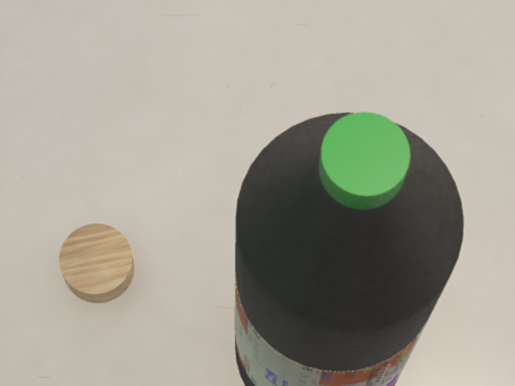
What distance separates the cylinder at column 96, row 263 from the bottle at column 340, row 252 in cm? 27.9 cm.
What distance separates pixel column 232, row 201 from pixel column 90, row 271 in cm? 8.8 cm.
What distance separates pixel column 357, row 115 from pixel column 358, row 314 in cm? 8.8 cm.
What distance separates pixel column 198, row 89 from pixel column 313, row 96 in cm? 6.3 cm.
